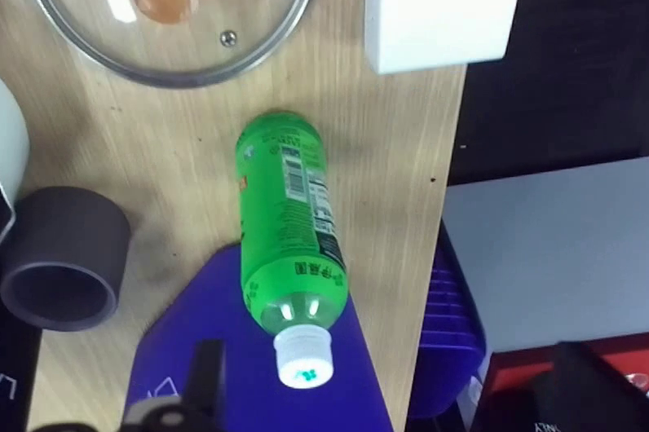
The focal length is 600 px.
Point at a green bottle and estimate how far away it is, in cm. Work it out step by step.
Position in the image: (293, 266)
Edge pixels: (242, 259), (338, 241)
Size in the image = sqrt((338 - 242)^2 + (259 - 241)^2) = 98 px
Physical size: about 5.9 cm
Depth = focal length * physical size / size in the image = 600 * 5.9 / 98 = 36.1 cm
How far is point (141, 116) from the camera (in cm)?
43.4
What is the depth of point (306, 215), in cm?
36.7
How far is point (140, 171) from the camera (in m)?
0.469
